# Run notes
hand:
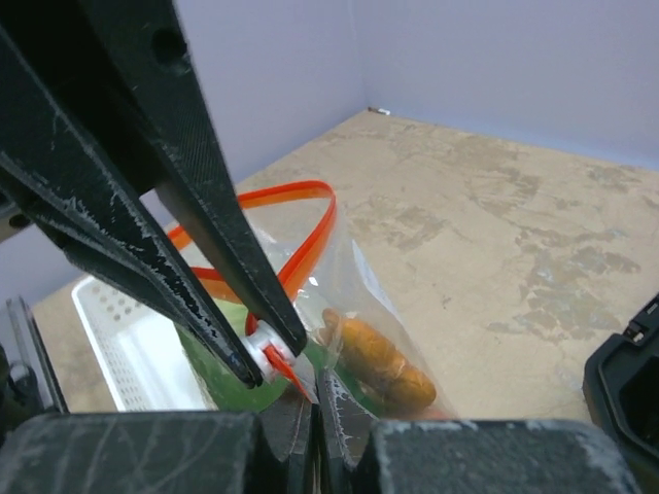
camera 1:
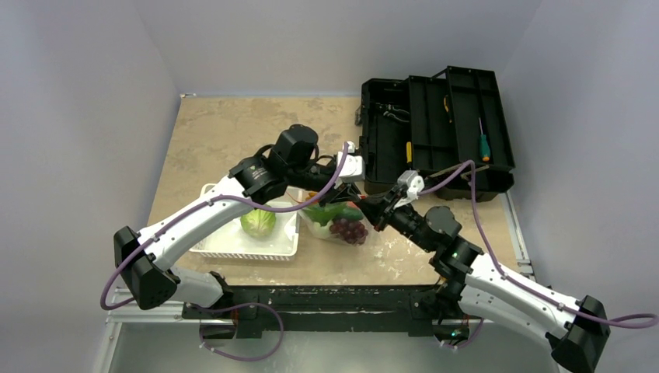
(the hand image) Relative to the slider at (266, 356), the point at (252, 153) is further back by 723 mm.
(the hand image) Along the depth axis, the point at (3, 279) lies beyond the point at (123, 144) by 541 mm.
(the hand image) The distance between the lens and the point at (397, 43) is 813 mm.
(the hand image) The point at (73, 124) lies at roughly 90 mm from the camera.
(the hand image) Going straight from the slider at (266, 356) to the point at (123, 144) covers 65 mm.
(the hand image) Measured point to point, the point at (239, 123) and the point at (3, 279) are 446 mm apart.
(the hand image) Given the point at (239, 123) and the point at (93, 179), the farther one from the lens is the point at (239, 123).
